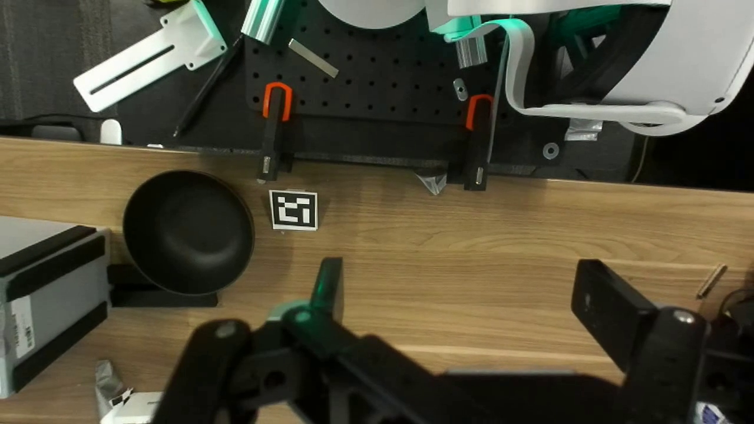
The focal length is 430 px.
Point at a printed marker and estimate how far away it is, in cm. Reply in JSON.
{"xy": [294, 210], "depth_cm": 61.5}
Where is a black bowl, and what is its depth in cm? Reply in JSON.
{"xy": [188, 233], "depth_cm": 62.8}
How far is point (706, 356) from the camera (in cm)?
10.1
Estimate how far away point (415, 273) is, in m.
0.664
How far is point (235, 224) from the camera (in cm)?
62.6
